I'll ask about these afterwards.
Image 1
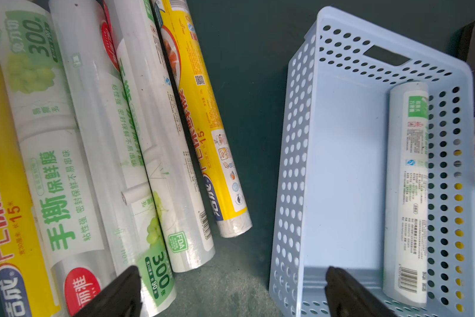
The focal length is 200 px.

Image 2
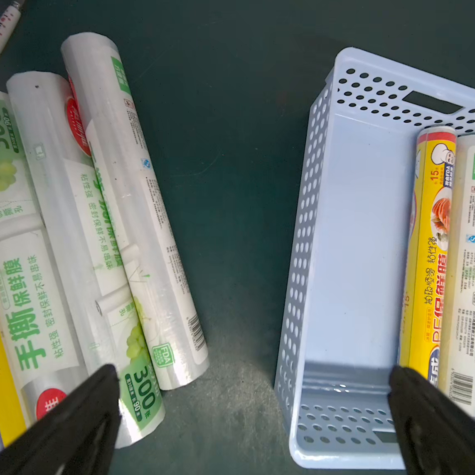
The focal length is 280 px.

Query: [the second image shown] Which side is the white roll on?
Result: left
